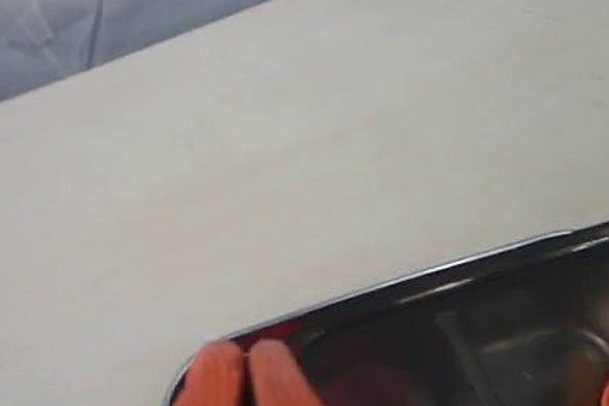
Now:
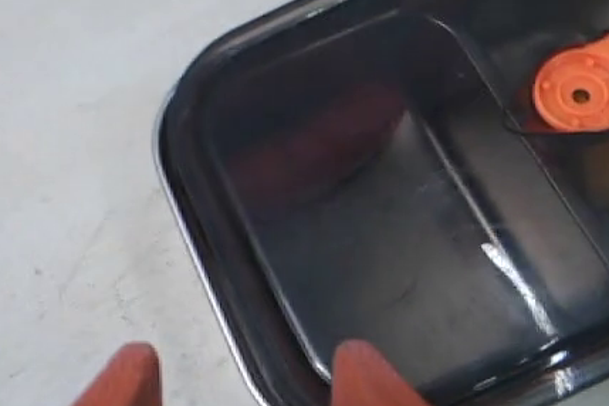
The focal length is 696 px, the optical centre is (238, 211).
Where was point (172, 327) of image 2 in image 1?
out of view
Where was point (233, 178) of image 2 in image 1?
out of view
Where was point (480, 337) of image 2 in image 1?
out of view
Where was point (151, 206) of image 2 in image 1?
out of view
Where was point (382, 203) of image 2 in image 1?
out of view
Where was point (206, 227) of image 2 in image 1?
out of view
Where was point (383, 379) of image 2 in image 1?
on the gripper
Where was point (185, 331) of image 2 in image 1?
out of view
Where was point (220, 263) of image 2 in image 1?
out of view
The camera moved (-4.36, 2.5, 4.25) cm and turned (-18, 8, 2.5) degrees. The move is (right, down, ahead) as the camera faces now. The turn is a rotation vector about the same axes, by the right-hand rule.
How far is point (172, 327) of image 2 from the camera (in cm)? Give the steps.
Same point in image 1: out of view, so can't triangulate
Depth ≈ 29.5 cm
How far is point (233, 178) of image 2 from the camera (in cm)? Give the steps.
Same point in image 1: out of view, so can't triangulate
Depth ≈ 26.1 cm
